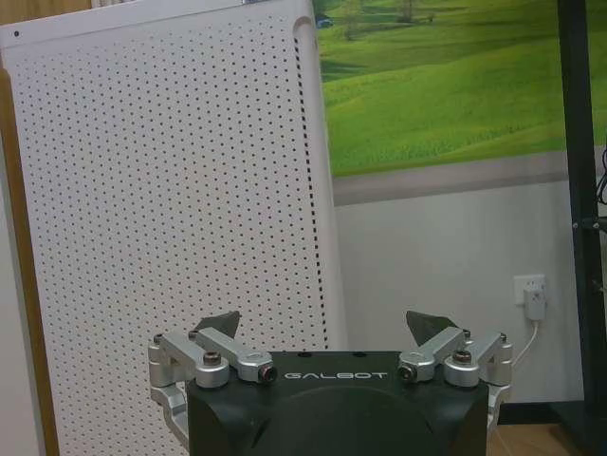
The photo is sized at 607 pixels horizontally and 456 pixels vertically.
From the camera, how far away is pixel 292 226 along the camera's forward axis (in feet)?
2.00

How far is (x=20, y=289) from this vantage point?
71.9 cm

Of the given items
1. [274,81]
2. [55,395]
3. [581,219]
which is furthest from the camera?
[581,219]

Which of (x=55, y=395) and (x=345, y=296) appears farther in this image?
(x=345, y=296)

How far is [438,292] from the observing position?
1.10 meters

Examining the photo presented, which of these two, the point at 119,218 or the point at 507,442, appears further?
the point at 507,442

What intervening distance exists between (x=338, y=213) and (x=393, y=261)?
0.22 metres

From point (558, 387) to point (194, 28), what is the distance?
127.9 cm

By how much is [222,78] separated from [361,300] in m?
0.76

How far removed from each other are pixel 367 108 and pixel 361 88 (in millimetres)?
60

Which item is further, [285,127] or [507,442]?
[507,442]

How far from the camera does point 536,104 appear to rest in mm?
1031

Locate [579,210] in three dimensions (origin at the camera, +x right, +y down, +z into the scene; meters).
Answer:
(0.674, -0.055, 0.908)

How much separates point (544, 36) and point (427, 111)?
14.37 inches

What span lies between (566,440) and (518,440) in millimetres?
121

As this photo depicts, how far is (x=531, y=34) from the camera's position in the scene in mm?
1021

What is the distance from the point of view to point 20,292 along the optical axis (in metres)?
0.72

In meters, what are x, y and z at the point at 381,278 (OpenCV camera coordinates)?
(0.230, 0.137, 1.121)

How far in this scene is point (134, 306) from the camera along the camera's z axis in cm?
65.4

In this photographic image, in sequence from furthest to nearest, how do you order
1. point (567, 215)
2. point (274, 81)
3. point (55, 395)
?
point (567, 215) > point (55, 395) > point (274, 81)

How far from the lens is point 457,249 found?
1.08m

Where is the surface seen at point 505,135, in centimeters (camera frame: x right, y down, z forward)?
(56.6, -27.4, 104.6)

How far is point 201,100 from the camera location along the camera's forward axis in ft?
2.02
